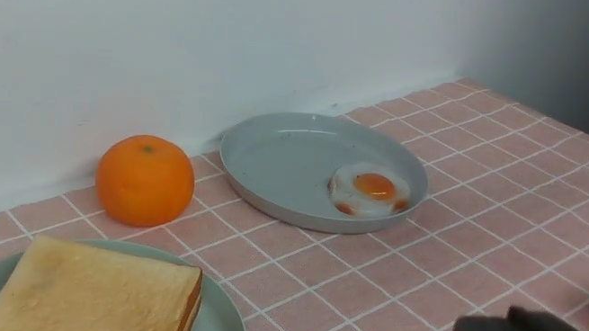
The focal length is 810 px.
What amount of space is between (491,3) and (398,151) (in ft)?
0.99

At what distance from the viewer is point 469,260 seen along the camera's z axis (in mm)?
677

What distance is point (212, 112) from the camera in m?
0.73

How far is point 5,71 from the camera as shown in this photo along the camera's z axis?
0.56m

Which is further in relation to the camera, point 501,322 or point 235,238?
point 235,238

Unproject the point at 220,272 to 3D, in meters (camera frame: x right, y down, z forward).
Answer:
(-0.054, 0.079, 0.600)

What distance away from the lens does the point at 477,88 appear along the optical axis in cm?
98.7

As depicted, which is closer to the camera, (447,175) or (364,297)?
(364,297)

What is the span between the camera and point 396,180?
2.355 ft

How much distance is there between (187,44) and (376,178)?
19.6 centimetres

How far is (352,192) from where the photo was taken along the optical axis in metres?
0.69

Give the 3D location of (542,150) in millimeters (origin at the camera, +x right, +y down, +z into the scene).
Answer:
(247, -15, 860)

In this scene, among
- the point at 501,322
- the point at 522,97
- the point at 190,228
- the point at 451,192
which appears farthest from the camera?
the point at 522,97

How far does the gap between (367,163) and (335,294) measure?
0.590 ft

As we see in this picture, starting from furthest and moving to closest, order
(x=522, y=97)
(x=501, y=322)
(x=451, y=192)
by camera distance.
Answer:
(x=522, y=97)
(x=451, y=192)
(x=501, y=322)

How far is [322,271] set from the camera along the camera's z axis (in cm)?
62.6

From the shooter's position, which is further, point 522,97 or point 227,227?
point 522,97

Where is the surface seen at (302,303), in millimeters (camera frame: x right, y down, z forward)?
(6, 99, 584)

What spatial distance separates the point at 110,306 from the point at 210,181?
26.2 cm

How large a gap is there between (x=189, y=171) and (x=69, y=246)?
0.14 metres

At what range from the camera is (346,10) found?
79.1 cm

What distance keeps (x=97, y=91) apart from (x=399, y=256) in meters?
0.27

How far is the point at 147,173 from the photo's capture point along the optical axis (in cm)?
59.0
